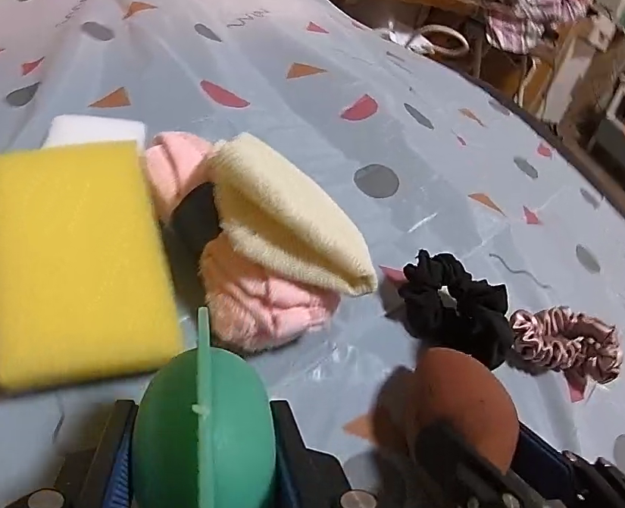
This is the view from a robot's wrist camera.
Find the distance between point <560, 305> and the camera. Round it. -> 11 inches
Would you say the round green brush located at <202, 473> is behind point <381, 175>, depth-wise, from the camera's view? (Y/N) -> N
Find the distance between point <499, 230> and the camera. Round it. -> 12 inches
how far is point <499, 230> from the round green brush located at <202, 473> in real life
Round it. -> 11 inches
